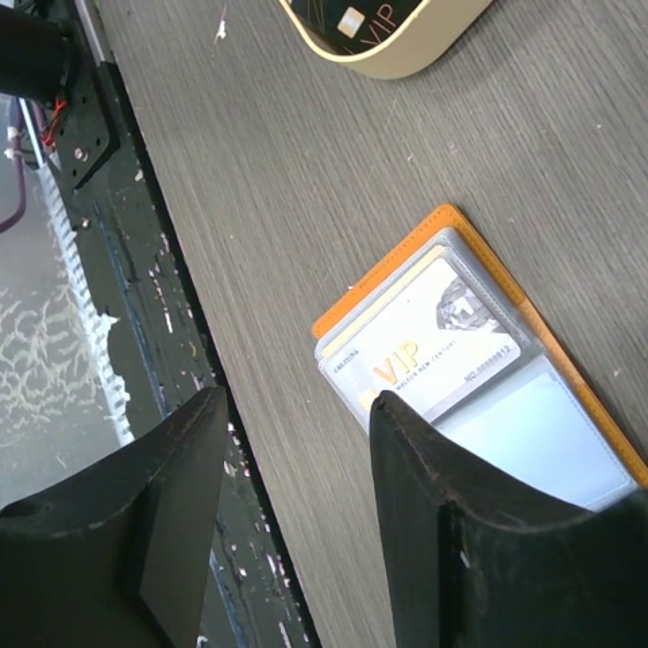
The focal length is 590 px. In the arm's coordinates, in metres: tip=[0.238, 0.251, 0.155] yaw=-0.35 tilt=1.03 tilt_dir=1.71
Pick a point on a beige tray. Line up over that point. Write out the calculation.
Beige tray: at (390, 64)
Spot straight below the gripper: (483, 369)
Error right in the picture ~ -0.036 m
Error up in the picture ~ 0.135 m
Picture right, in the arm's axes = (cos(yaw), sin(yaw)) = (cos(-0.35), sin(-0.35)) = (0.939, -0.343)
Picture up, in the arm's axes = (-sin(yaw), cos(yaw)) = (0.343, 0.939)
Move = error right * picture right + error up * picture up = -0.036 * (0.939, -0.343) + 0.135 * (0.343, 0.939) = (0.013, 0.139) m
Goal = tip + move = (0.238, 0.251) + (0.013, 0.139) = (0.251, 0.390) m
Length of the move = sqrt(0.013**2 + 0.139**2) = 0.140 m
Lined up to begin with (within 0.02 m)? 0.140 >= 0.02, so no
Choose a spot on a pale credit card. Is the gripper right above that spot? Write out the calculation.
Pale credit card: at (434, 344)
Spot straight below the gripper: (483, 369)
Error right in the picture ~ -0.022 m
Error up in the picture ~ 0.010 m
Picture right, in the arm's axes = (cos(yaw), sin(yaw)) = (cos(-0.35), sin(-0.35)) = (0.939, -0.343)
Picture up, in the arm's axes = (-sin(yaw), cos(yaw)) = (0.343, 0.939)
Move = error right * picture right + error up * picture up = -0.022 * (0.939, -0.343) + 0.010 * (0.343, 0.939) = (-0.017, 0.017) m
Goal = tip + move = (0.238, 0.251) + (-0.017, 0.017) = (0.221, 0.268) m
Length of the move = sqrt((-0.017)**2 + 0.017**2) = 0.024 m
Lined up (within 0.02 m)? 0.024 >= 0.02, so no
